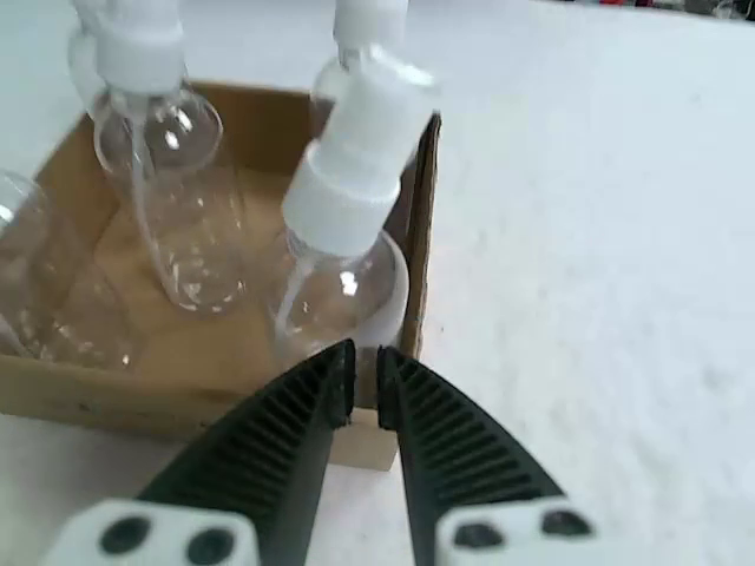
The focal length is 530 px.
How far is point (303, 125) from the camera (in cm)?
27.2
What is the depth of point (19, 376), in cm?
18.0
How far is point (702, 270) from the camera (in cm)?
28.2
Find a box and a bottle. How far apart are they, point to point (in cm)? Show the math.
Box: pixel (174, 395), depth ≈ 17.1 cm
Bottle: pixel (158, 132), depth ≈ 17.2 cm
Offset in the image plane ≈ 8.5 cm
Depth offset = 17.2 - 17.1 = 0.1 cm
Total distance = √(offset in the image plane² + depth offset²) = √(8.5² + 0.1²) = 8.5 cm
